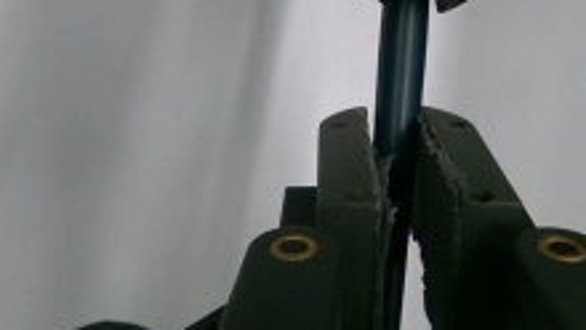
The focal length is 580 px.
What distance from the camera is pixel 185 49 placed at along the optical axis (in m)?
0.181

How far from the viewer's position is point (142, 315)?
16.6cm

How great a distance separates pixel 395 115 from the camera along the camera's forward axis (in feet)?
0.296

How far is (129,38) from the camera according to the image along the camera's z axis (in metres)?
0.181

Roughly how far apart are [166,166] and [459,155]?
0.110 m

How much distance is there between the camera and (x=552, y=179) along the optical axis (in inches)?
7.00

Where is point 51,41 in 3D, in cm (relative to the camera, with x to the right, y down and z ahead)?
(-7.4, -3.8, 18.0)

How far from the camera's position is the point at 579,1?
0.190 metres

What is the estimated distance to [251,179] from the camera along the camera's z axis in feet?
0.573

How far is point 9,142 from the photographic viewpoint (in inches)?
6.85

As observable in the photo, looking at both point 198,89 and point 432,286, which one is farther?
point 198,89

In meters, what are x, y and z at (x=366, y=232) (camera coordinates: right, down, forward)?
(0.009, 0.009, 0.074)

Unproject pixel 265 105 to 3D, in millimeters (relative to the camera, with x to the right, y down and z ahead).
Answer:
(-8, -19, 179)

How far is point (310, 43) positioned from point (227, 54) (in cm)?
2.6

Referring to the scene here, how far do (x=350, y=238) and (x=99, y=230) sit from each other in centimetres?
11.4

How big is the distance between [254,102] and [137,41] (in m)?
0.041

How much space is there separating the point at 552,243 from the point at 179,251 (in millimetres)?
121

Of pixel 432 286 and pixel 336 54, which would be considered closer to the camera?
pixel 432 286

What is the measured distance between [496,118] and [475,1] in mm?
42

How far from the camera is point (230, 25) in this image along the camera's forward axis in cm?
18.3

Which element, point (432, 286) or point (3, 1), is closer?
point (432, 286)
